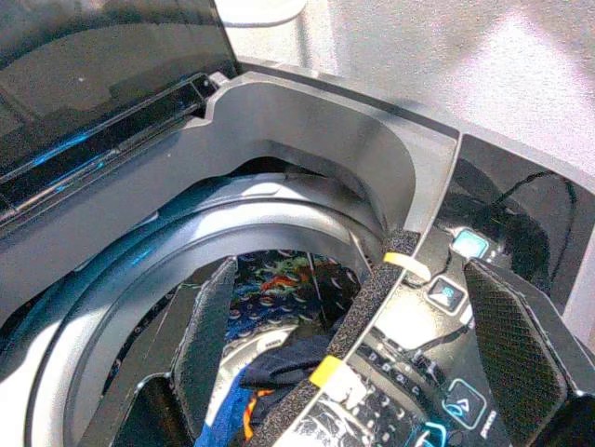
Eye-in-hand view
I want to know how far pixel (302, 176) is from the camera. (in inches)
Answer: About 17.8 in.
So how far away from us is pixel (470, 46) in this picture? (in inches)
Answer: Somewhere near 23.0 in.
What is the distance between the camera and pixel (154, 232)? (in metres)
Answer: The depth is 0.421 m.
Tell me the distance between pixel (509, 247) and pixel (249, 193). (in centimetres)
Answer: Around 30.5 cm.
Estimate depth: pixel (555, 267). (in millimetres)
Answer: It's about 197 mm away.
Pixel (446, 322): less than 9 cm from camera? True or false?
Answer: False
